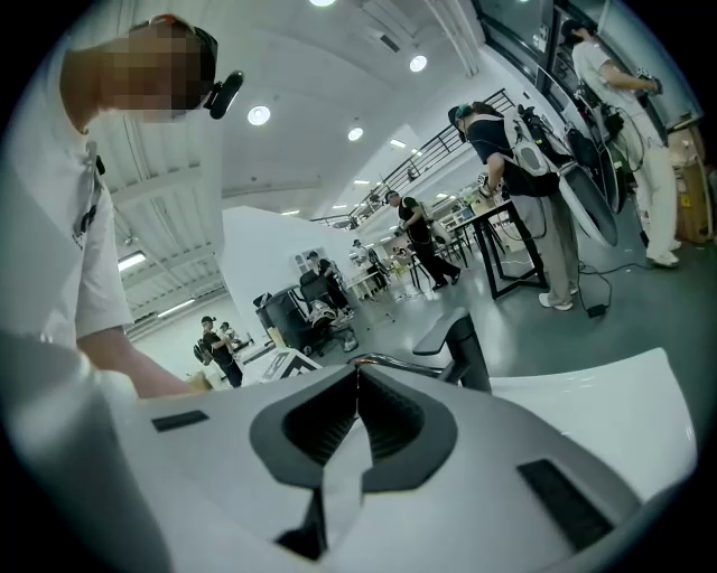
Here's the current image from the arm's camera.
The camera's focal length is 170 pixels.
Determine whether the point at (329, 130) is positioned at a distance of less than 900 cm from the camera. Yes.
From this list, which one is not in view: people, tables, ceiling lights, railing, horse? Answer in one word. Horse
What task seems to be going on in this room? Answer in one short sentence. Several people wearing backpack-like gear seem to be practising or recording handling tasks at different stations.
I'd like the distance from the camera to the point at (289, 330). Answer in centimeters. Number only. 228
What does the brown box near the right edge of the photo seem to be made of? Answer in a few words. It looks like cardboard.
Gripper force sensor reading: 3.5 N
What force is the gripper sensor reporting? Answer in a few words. 3.5 N
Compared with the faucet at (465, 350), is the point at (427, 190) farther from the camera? Yes.
